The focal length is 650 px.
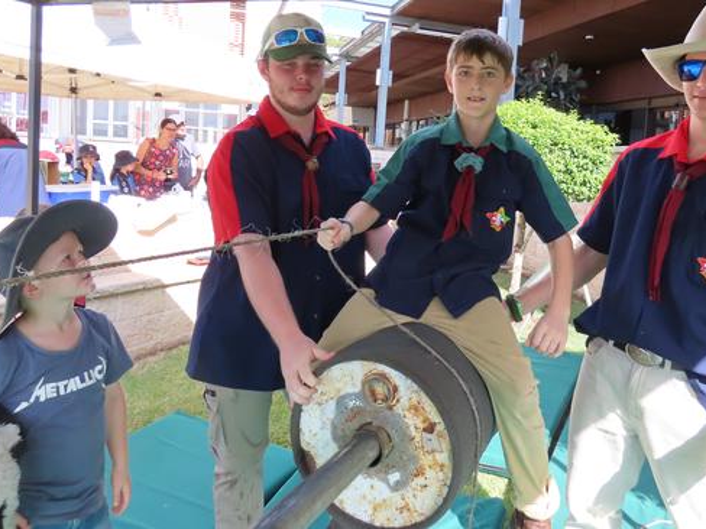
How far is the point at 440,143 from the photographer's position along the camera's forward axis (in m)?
2.00

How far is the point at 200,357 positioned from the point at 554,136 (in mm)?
6259

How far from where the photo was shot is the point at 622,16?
410 inches

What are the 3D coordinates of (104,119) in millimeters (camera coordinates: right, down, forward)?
(-10262, -6033, 27865)

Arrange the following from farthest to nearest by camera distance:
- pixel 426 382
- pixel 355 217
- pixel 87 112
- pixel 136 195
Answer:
pixel 87 112, pixel 136 195, pixel 355 217, pixel 426 382

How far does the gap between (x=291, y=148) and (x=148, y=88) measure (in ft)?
28.6

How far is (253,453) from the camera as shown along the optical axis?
7.30ft

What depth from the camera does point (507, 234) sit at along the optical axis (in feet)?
6.44

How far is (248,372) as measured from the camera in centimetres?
211

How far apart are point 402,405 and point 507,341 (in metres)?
0.51

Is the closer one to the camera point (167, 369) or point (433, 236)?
point (433, 236)

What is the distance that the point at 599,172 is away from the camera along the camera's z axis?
7713mm

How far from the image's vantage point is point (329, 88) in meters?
25.2

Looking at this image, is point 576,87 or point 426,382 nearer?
point 426,382

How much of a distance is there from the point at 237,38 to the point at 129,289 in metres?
22.0

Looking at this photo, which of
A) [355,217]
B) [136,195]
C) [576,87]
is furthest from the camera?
[576,87]

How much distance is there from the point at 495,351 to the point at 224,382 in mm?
864

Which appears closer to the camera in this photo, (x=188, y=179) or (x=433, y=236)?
(x=433, y=236)

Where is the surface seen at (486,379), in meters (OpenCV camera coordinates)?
(0.37, 0.32, 1.81)

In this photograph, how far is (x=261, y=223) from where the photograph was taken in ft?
6.30

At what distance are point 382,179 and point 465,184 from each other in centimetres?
25

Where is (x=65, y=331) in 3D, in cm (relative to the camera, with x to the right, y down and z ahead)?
(-78, 18, 183)

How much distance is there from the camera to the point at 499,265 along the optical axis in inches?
78.9
